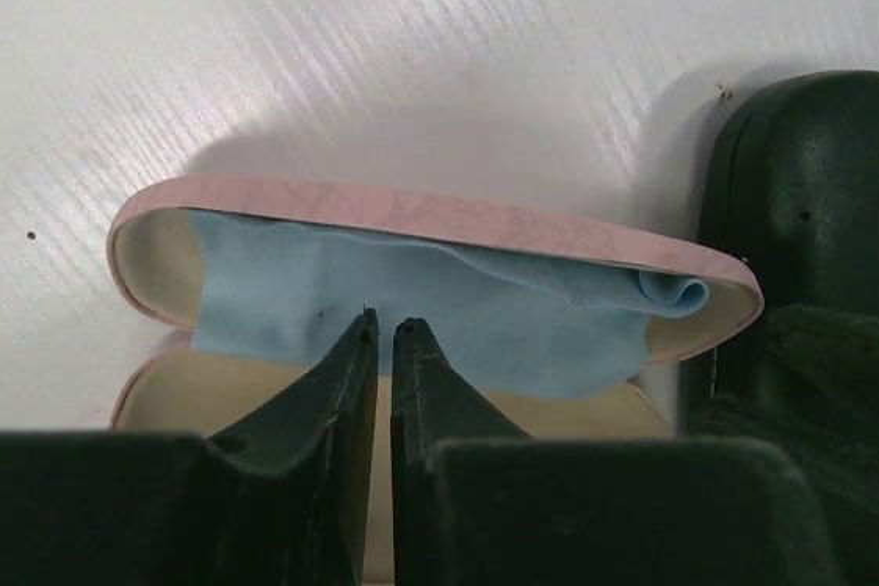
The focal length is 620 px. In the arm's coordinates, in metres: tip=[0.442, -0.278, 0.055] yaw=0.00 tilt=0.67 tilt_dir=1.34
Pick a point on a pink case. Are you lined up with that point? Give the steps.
Pink case: pixel (430, 207)
Where the gripper would land if lowered vertically: (382, 310)
Error right in the picture ≈ 0.006 m
Error up in the picture ≈ 0.032 m
Picture right, in the arm's axes = (cos(yaw), sin(yaw)) = (cos(0.00), sin(0.00)) = (1.000, 0.000)
Picture up, in the arm's axes = (-sin(yaw), cos(yaw)) = (0.000, 1.000)
Move = error right * picture right + error up * picture up = 0.006 * (1.000, 0.000) + 0.032 * (0.000, 1.000) = (0.006, 0.032) m
New position = tip + move = (0.442, -0.278) + (0.006, 0.032) = (0.448, -0.246) m
Distance to move = sqrt(0.006^2 + 0.032^2) = 0.033 m
Lined up (within 0.02 m)? 0.033 >= 0.02, so no
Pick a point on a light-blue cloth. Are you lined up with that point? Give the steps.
Light-blue cloth: pixel (445, 312)
Where the gripper would land if lowered vertically: (382, 310)
Error right in the picture ≈ 0.017 m
Error up in the picture ≈ -0.002 m
Picture right, in the arm's axes = (cos(yaw), sin(yaw)) = (cos(0.00), sin(0.00)) = (1.000, 0.000)
Picture up, in the arm's axes = (-sin(yaw), cos(yaw)) = (0.000, 1.000)
Move = error right * picture right + error up * picture up = 0.017 * (1.000, 0.000) + (-0.002) * (0.000, 1.000) = (0.017, -0.002) m
New position = tip + move = (0.442, -0.278) + (0.017, -0.002) = (0.459, -0.280) m
Distance to move = sqrt(0.017^2 + (-0.002)^2) = 0.017 m
Lined up (within 0.02 m)? 0.017 < 0.02, so yes
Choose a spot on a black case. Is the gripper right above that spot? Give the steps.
Black case: pixel (813, 201)
Where the gripper would land if lowered vertically: (382, 310)
Error right in the picture ≈ 0.110 m
Error up in the picture ≈ 0.029 m
Picture right, in the arm's axes = (cos(yaw), sin(yaw)) = (cos(0.00), sin(0.00)) = (1.000, 0.000)
Picture up, in the arm's axes = (-sin(yaw), cos(yaw)) = (0.000, 1.000)
Move = error right * picture right + error up * picture up = 0.110 * (1.000, 0.000) + 0.029 * (0.000, 1.000) = (0.110, 0.029) m
New position = tip + move = (0.442, -0.278) + (0.110, 0.029) = (0.552, -0.249) m
Distance to move = sqrt(0.110^2 + 0.029^2) = 0.114 m
Lined up (within 0.02 m)? 0.114 >= 0.02, so no
